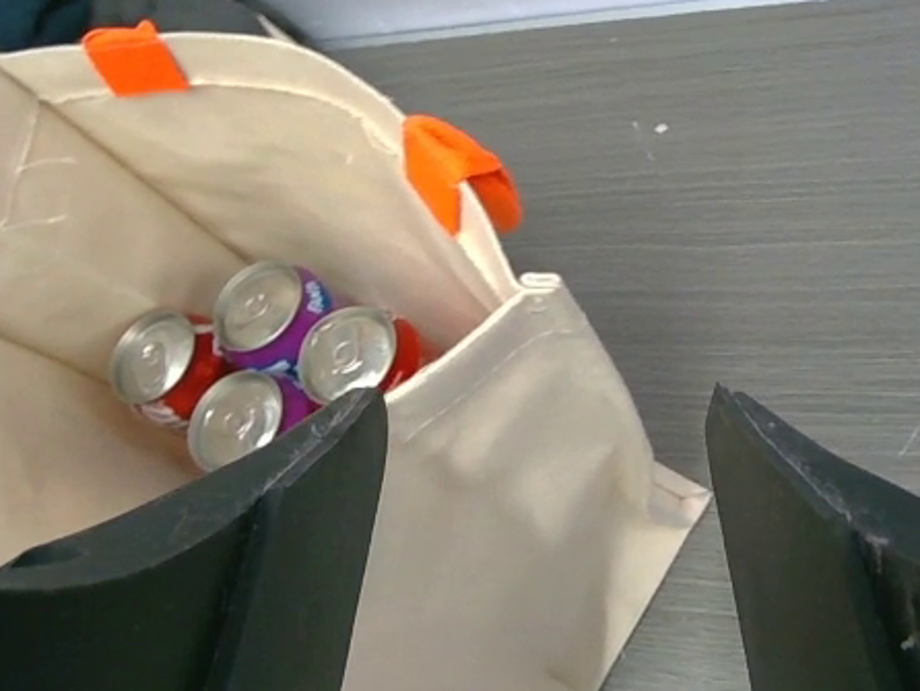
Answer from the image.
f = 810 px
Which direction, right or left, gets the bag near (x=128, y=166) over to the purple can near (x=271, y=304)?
right
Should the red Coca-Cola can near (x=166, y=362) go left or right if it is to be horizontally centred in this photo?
right
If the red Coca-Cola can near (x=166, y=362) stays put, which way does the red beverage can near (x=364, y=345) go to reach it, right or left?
left
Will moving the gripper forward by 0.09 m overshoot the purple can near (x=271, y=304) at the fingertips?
no
